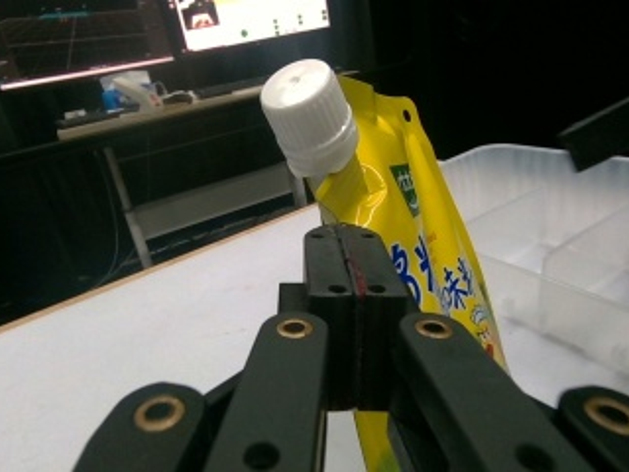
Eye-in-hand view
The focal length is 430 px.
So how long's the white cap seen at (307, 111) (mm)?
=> Around 37 mm long.
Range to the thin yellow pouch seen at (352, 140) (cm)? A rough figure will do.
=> Estimated at 14 cm.
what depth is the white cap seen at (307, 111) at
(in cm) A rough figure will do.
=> Somewhere near 12 cm.
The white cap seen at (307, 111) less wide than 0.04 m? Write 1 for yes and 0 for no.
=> 1
